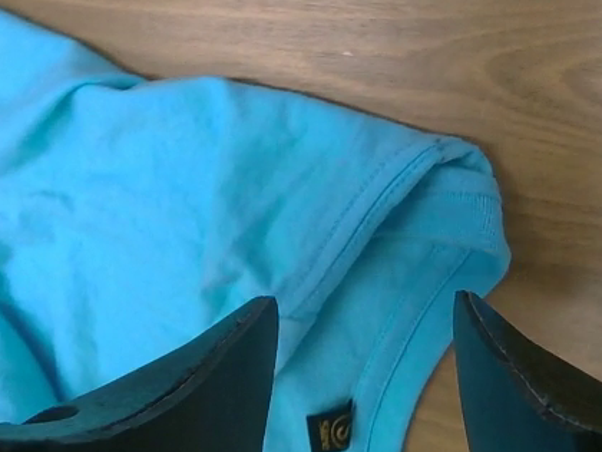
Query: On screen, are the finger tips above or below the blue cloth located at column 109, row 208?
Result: Below.
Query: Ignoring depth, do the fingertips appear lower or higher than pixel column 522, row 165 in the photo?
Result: Lower.
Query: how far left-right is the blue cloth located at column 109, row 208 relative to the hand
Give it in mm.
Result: 101 millimeters left.
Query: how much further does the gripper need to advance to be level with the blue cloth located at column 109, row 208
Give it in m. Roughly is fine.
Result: 0.07 meters.
